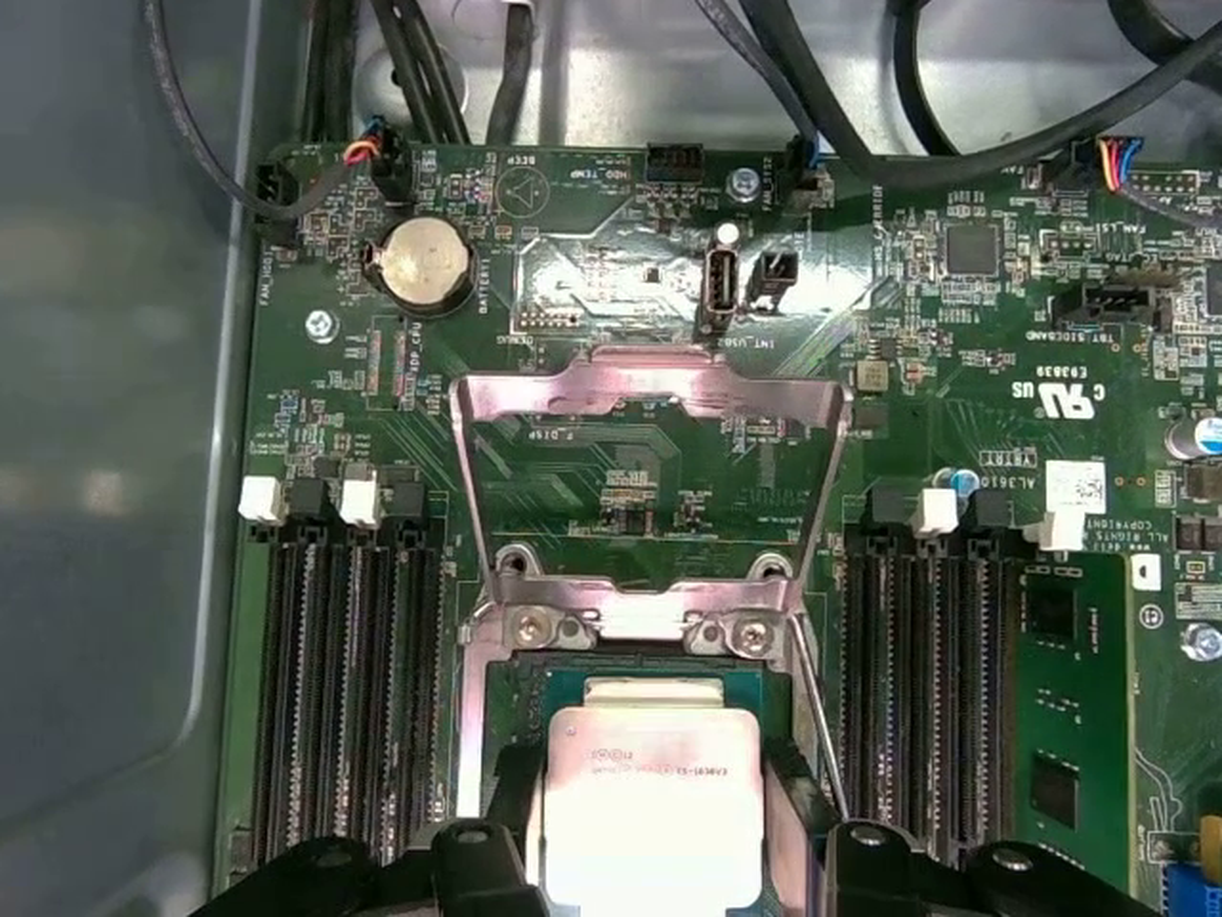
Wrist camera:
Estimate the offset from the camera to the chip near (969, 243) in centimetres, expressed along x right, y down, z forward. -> (8.2, -5.0, 17.0)
